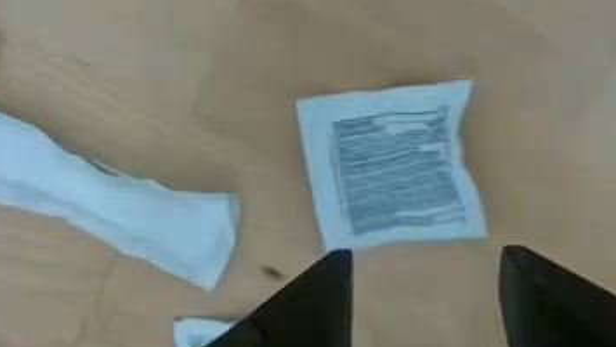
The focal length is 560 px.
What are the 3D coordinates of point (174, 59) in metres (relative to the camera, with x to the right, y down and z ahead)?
(-0.036, -0.031, 0.157)

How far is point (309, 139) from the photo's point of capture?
0.534ft

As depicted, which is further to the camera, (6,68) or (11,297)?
(11,297)

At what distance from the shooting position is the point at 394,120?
15.8 centimetres

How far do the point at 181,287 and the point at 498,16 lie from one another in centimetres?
12.4

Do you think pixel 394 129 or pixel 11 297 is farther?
pixel 11 297

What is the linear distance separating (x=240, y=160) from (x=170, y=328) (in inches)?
2.44

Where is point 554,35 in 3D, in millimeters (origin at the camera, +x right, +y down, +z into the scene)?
(69, -38, 150)

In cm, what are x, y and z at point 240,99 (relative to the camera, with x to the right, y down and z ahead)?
(-1.8, -2.0, 16.0)

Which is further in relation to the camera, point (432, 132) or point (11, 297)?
point (11, 297)

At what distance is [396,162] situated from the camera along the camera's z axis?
16.2 centimetres

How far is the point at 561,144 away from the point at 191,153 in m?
0.108

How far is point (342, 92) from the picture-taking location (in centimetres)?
15.8

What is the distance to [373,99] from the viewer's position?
0.157m

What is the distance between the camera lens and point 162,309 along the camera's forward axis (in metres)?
0.183

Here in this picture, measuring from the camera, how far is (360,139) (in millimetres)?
161

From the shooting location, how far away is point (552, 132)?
15.9 centimetres

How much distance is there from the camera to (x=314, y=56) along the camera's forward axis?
0.508ft

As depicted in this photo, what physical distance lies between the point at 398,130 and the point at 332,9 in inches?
1.50

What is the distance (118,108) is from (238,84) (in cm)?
3.4

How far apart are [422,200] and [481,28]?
0.171 feet
